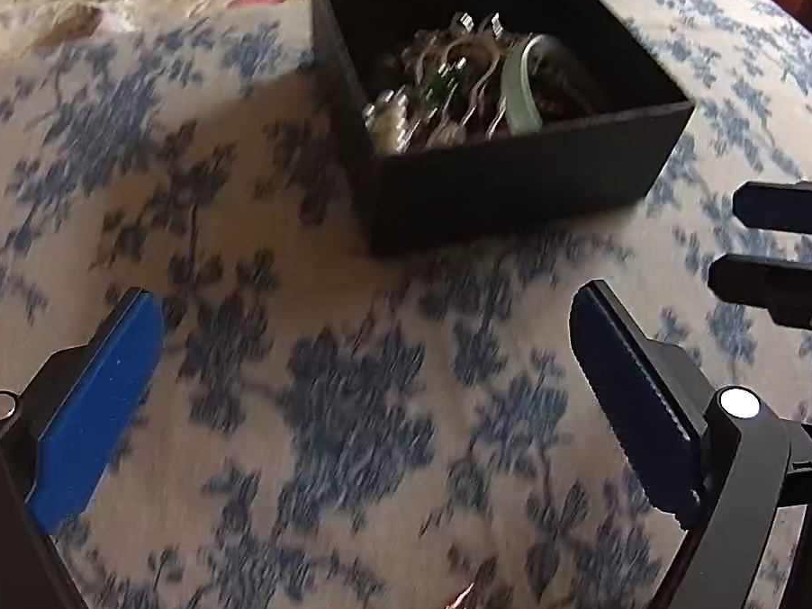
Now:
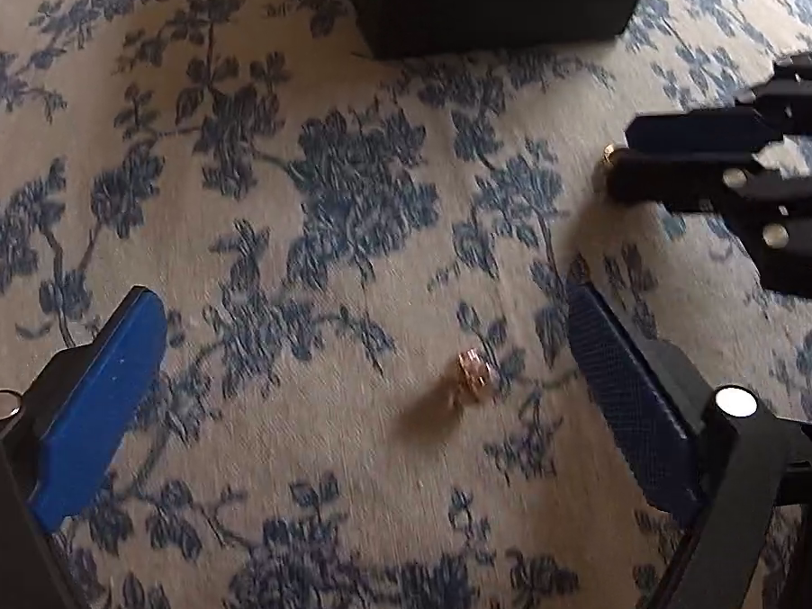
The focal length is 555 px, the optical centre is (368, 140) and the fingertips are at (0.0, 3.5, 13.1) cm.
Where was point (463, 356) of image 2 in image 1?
out of view
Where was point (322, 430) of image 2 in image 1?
out of view
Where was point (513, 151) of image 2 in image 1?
[517, 369]
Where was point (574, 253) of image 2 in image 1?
[573, 482]
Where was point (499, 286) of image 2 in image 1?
[491, 526]
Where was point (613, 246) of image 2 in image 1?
[614, 470]
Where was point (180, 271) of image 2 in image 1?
[173, 507]
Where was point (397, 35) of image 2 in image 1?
[393, 240]
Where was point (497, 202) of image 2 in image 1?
[496, 433]
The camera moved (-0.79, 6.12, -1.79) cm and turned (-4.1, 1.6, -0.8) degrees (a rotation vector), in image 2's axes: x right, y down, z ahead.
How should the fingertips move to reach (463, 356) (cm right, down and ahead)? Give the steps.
In image 1: out of view, so can't triangulate
Estimated depth ≈ 13.5 cm
Right of the camera ≈ 2.5 cm
Down from the camera ≈ 5.6 cm
Offset = (right, down, depth) - fingertips = (2.5, 5.6, 13.5) - (0.0, 3.5, 13.1) = (2.5, 2.1, 0.4) cm
Between the fingers? no
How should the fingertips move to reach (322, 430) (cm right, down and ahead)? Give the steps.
In image 1: out of view, so can't triangulate
Estimated depth ≈ 12.7 cm
Right of the camera ≈ -1.2 cm
Down from the camera ≈ 7.4 cm
Offset = (right, down, depth) - fingertips = (-1.2, 7.4, 12.7) - (0.0, 3.5, 13.1) = (-1.2, 3.9, -0.4) cm
Between the fingers? no
